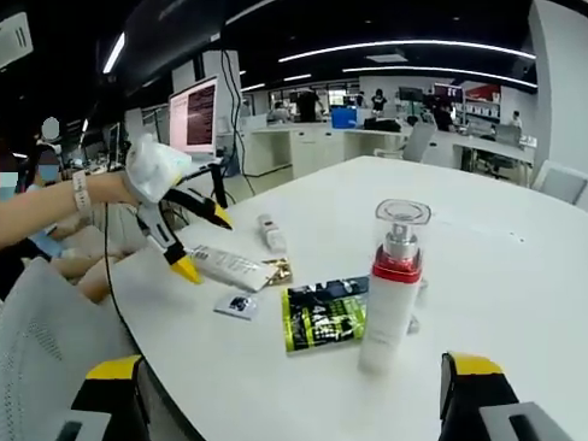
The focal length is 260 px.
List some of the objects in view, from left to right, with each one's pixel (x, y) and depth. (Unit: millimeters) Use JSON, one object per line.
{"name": "computer monitor", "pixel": [111, 134], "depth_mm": 1170}
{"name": "computer monitor", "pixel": [192, 125], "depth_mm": 667}
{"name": "white squeeze tube", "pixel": [235, 270], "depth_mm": 383}
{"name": "small white bottle", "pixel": [270, 231], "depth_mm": 469}
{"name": "green black packet", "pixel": [317, 315], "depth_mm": 305}
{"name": "blue box", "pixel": [341, 117], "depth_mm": 2587}
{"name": "small white bottle", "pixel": [395, 276], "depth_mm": 170}
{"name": "black television screen", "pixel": [405, 93], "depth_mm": 4451}
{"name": "gray mesh chair", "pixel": [422, 133], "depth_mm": 1803}

